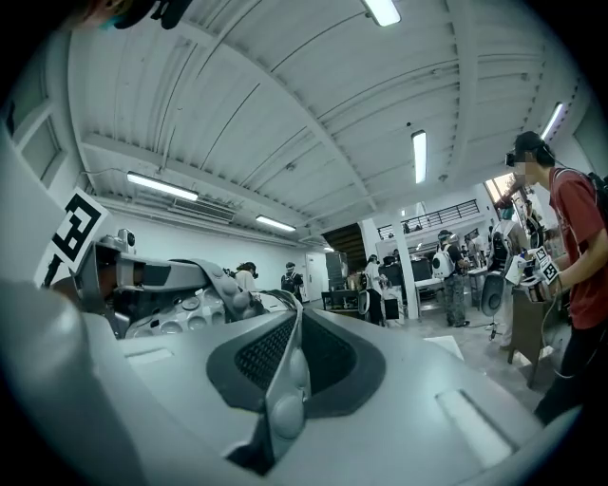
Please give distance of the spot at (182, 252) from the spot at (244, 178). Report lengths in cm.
233 centimeters

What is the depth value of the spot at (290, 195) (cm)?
296 centimeters

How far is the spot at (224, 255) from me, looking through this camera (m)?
3.72 meters

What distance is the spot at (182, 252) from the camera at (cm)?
289 centimeters

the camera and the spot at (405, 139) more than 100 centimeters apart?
yes

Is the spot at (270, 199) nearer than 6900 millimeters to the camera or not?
yes

